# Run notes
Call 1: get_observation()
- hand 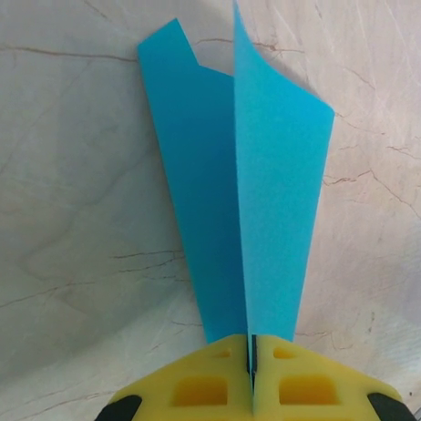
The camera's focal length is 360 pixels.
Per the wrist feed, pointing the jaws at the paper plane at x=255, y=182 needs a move up.
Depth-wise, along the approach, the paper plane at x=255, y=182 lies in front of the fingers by 43 millimeters.
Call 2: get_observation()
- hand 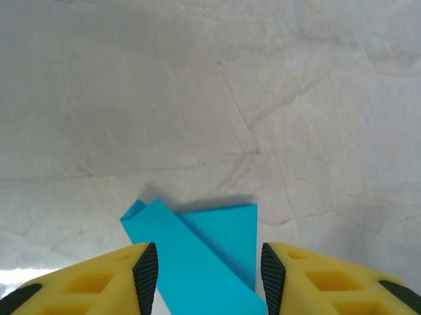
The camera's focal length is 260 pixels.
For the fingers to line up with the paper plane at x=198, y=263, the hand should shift 6 millimeters left.
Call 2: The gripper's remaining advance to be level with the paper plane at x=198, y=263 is 38 millimeters.
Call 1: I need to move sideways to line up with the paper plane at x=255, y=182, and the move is 1 millimeter right.
